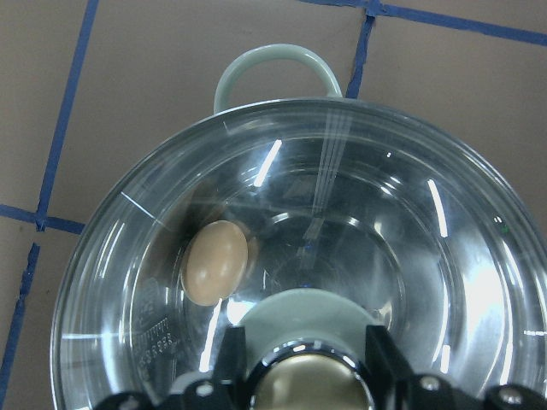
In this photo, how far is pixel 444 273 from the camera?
0.250 metres

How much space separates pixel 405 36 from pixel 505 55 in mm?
83

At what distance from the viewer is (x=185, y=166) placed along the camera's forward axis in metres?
0.209

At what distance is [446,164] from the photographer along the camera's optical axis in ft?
0.653

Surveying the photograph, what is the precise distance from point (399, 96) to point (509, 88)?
9.0cm

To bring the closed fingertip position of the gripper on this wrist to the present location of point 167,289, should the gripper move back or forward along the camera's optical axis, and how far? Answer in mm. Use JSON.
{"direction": "forward", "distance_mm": 79}

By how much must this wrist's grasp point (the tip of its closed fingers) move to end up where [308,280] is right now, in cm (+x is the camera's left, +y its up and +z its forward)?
(-1.1, 0.3, 13.0)

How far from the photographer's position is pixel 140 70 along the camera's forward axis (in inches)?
13.66

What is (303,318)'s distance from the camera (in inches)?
6.05

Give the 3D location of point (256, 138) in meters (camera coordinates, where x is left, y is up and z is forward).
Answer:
(0.012, 0.035, 0.218)

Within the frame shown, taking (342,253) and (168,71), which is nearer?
(342,253)

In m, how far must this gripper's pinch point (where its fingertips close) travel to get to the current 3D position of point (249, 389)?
0.034

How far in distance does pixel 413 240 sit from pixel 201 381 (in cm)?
18.4

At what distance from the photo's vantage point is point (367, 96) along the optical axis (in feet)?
1.088

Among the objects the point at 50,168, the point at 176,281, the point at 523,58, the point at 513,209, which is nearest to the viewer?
the point at 513,209

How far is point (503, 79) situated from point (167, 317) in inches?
12.48

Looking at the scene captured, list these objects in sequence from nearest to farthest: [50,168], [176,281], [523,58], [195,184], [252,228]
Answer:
[195,184], [176,281], [252,228], [523,58], [50,168]

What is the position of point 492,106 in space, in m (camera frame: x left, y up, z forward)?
(-0.176, 0.079, 0.324)

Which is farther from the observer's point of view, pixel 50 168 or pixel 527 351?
pixel 50 168

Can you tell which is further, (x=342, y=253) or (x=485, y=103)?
(x=485, y=103)

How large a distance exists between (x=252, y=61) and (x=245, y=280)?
0.145m

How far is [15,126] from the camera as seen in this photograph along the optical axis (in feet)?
1.158

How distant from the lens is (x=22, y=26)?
1.172 feet

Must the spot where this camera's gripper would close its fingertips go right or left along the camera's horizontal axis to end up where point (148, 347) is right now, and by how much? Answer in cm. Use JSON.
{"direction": "left", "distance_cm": 8.5}

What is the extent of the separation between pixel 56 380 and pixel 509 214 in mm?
233

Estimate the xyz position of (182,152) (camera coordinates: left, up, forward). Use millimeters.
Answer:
(50, 26, 204)

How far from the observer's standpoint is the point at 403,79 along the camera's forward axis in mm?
330
